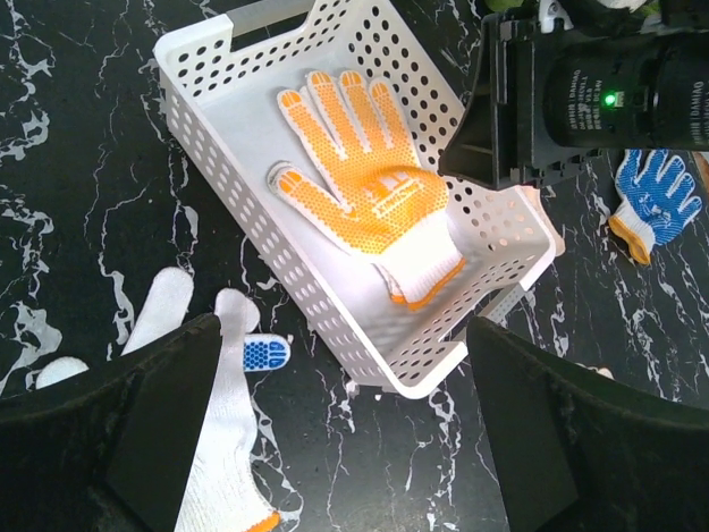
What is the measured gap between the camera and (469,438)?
1.323 feet

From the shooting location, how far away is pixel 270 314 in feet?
1.17

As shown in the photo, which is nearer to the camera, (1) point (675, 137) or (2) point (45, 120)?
(1) point (675, 137)

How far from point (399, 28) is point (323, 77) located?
0.258ft

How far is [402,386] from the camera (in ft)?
0.96

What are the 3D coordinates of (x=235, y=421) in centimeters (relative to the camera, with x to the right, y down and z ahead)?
(-7.4, 9.6, 27.3)

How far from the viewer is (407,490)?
14.43 inches

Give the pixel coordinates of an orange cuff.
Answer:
(261, 525)

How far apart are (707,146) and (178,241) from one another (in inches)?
12.83

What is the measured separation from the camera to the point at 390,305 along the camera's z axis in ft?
1.31

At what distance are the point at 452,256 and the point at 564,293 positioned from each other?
0.567ft

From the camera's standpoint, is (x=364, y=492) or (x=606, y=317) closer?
(x=364, y=492)

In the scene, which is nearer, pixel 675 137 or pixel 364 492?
pixel 675 137

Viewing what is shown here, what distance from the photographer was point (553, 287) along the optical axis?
0.50 meters

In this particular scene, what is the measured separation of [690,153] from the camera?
0.70m

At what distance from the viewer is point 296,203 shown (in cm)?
37.0

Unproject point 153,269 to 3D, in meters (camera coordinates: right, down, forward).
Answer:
(-0.149, 0.003, 0.327)

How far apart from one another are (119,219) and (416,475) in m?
0.31
